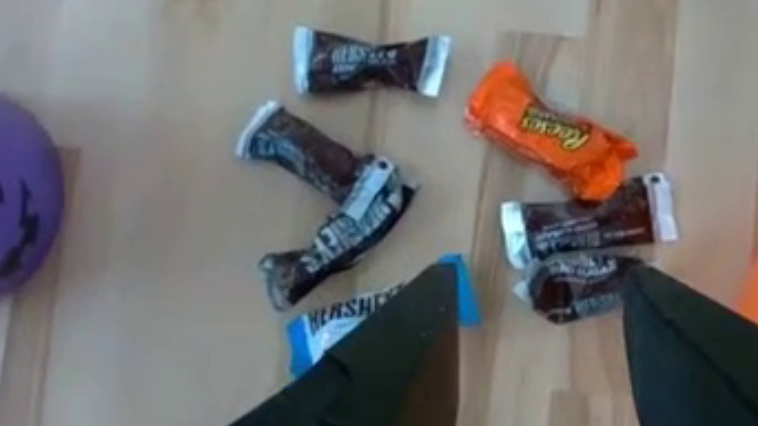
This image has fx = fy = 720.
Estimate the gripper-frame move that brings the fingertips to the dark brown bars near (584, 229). right 3.7 centimeters, down 8.1 centimeters, forward 20.2 centimeters
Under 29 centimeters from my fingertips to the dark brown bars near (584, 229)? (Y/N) Y
